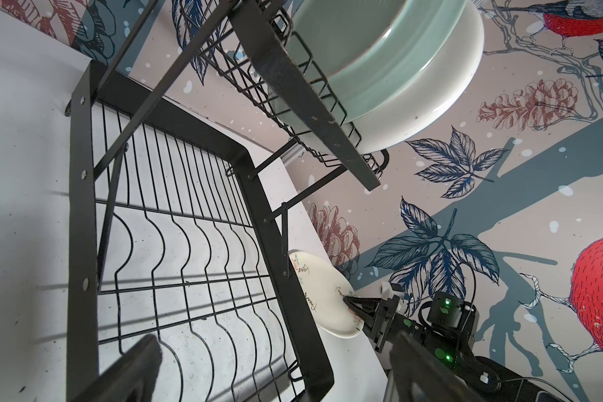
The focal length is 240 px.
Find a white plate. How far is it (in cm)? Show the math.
Location: (326, 286)
Opposite edges: (313, 255), (346, 338)
Apparent size = √((346 - 313)² + (338 - 255)²) = 89 px
Real size ≈ 18.4 cm
Distance = focal length × real size / apparent size = 240 × 18.4 / 89 = 49.6 cm
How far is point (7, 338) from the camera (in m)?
0.168
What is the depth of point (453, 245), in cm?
62.3
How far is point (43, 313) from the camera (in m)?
0.189
